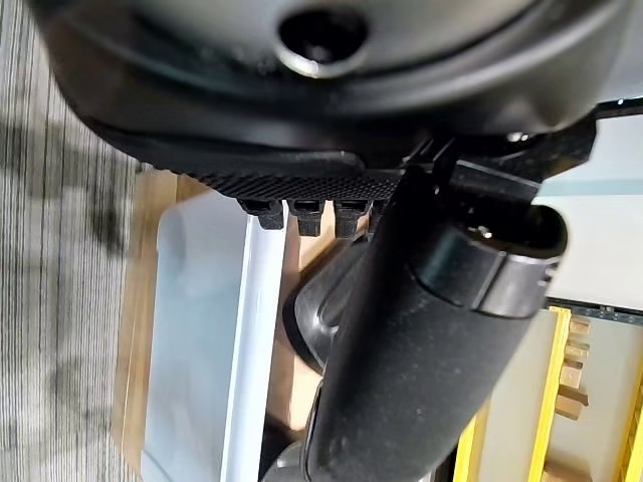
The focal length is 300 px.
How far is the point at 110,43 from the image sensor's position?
4.0cm

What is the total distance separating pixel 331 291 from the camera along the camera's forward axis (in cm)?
34.8

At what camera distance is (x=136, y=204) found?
0.564 meters

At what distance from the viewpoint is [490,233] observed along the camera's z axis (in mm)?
63

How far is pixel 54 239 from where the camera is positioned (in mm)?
491

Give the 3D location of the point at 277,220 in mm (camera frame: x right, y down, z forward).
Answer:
(-31, -18, 166)

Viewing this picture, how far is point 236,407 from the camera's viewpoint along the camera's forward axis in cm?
26.8

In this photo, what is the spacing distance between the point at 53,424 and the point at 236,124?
72.5 cm

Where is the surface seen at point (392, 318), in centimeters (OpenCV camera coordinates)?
(1.3, 1.4, 6.7)

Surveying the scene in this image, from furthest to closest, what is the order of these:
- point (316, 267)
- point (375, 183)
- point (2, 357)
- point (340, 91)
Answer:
point (2, 357) > point (316, 267) > point (375, 183) > point (340, 91)

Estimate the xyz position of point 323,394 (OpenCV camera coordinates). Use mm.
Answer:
(-4, 41, 89)

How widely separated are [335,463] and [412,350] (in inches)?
1.83

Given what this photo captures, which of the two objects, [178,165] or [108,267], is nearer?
[178,165]

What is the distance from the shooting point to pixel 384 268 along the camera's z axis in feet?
0.225

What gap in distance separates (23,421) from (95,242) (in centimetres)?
30.8

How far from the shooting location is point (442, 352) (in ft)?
0.213

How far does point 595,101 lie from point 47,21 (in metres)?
0.082

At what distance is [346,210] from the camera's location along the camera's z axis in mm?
146

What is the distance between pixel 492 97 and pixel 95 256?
65.9cm

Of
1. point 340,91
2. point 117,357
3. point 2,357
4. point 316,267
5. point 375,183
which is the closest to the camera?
point 340,91

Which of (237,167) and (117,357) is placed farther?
(117,357)

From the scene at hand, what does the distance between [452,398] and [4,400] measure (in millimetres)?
695
